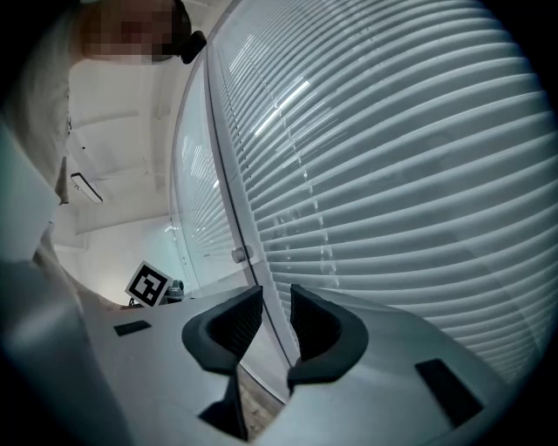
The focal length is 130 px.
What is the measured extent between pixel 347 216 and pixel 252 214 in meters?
0.176

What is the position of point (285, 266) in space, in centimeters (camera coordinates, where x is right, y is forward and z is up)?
(1.2, 21.8, -8.1)

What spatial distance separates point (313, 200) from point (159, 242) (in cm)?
391.8

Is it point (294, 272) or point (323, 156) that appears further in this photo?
point (294, 272)

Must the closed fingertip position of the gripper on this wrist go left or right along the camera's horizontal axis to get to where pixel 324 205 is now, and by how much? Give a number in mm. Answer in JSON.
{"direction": "right", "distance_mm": 63}

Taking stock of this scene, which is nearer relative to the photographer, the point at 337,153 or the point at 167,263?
the point at 337,153

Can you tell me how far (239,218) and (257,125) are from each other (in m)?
0.190

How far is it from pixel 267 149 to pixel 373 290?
0.820 feet

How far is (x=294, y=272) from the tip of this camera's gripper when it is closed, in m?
0.110

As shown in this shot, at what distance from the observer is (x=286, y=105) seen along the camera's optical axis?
0.159 metres

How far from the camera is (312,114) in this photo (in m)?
0.137

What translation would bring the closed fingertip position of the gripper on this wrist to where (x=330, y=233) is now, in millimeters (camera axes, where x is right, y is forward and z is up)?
(70, 47, 37)

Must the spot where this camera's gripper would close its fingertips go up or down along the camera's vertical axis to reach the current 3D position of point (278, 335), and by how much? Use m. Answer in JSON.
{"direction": "down", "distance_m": 0.224}

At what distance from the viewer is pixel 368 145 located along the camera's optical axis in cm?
10.6

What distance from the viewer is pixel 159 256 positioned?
8.312ft

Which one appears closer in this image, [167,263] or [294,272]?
[294,272]

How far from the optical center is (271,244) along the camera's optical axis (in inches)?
9.19

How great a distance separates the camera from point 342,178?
133mm

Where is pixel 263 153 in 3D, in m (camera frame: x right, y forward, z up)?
(-0.025, 0.209, 0.112)

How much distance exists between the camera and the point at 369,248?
4.87 inches

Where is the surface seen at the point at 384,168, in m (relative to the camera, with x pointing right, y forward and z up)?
(0.102, 0.101, 0.049)

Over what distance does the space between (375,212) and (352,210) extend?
0.078 ft

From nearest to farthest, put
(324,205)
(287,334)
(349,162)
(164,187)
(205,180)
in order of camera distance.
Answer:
(349,162), (324,205), (287,334), (205,180), (164,187)

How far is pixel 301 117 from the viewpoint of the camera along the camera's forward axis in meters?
0.149

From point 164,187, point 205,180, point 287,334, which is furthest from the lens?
point 164,187

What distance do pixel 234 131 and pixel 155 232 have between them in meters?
3.841

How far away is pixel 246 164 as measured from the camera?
0.246 m
